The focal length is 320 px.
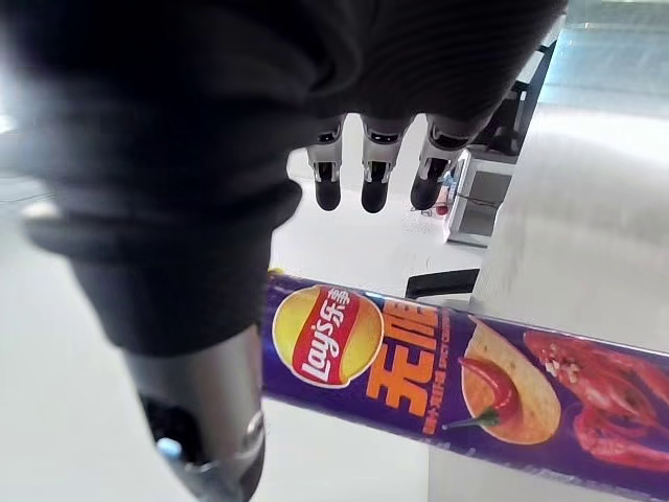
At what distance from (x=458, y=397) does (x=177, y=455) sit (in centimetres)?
8.9

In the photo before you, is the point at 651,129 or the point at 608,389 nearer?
the point at 608,389

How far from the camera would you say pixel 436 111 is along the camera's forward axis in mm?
80

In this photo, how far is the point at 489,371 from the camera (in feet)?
0.36

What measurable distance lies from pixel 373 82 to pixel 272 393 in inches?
4.25

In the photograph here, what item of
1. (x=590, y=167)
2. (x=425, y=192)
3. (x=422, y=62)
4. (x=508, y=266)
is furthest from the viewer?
(x=508, y=266)

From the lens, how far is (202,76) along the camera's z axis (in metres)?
0.04

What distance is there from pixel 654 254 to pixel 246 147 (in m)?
0.28

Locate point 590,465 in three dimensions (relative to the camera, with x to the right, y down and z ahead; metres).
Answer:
(0.087, 0.067, 0.103)

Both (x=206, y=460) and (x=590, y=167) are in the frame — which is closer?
(x=206, y=460)

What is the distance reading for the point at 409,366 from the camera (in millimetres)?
115

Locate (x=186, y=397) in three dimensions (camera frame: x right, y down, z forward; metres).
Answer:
(-0.029, 0.028, 0.065)

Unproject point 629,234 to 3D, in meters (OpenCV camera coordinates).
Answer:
(0.227, -0.021, 0.234)

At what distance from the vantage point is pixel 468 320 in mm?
120

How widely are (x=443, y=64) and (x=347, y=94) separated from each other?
0.02m

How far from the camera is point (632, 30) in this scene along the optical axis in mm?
266

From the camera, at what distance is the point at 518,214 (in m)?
0.48

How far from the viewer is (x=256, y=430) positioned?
79mm

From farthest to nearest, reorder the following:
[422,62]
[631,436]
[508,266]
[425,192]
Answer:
1. [508,266]
2. [425,192]
3. [631,436]
4. [422,62]

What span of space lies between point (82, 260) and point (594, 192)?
379 mm

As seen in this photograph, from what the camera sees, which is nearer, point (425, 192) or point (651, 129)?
point (425, 192)

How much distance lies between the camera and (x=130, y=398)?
27.47 inches

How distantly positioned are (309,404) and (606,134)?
1.162 feet
